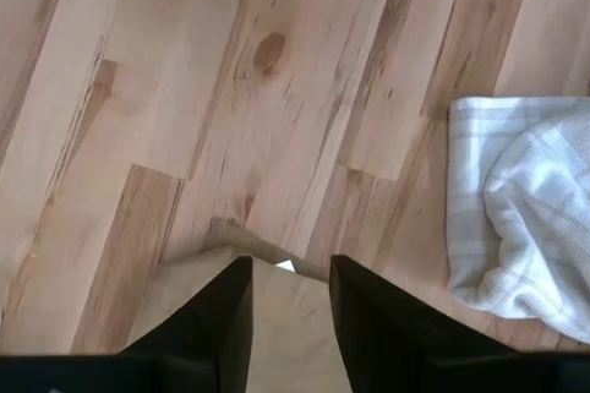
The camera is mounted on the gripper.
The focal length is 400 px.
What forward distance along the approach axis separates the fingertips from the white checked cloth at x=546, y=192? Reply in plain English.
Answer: In the gripper's forward direction, the gap from the tips to the white checked cloth measures 130 mm.
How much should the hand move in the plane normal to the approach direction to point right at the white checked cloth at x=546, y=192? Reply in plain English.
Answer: The sideways and vertical offset from the gripper's axis to the white checked cloth at x=546, y=192 is 164 mm right and 22 mm down.
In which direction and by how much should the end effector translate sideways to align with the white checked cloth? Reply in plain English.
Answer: Measured sideways from the fingers, the position of the white checked cloth is 164 mm right.
